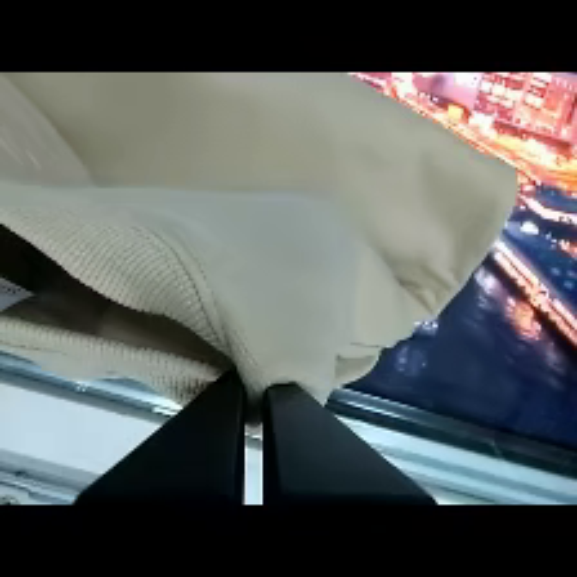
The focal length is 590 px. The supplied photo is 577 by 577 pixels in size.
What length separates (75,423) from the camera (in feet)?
1.705

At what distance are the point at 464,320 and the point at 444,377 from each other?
0.051m

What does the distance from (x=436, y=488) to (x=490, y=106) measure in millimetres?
317

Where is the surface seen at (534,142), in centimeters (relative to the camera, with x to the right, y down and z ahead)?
(20.7, -12.7, 43.2)

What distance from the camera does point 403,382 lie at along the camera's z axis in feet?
1.624

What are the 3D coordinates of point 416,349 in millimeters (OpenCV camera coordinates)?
(137, 26, 486)

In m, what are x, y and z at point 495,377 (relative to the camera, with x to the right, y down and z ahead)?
(0.204, 0.050, 0.490)

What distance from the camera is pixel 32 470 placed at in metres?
0.536

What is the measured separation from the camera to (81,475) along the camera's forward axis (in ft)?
1.755

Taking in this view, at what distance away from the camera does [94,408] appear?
515mm

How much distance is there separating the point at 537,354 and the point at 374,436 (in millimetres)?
149

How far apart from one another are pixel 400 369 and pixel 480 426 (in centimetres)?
8.7

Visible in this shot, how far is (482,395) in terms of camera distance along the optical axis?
495mm

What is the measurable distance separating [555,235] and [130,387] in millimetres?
362

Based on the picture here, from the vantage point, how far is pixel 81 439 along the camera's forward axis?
52.4 centimetres

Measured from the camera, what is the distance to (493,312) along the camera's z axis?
1.552 feet

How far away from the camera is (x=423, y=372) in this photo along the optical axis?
491 millimetres

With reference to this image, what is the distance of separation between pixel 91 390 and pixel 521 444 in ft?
1.222
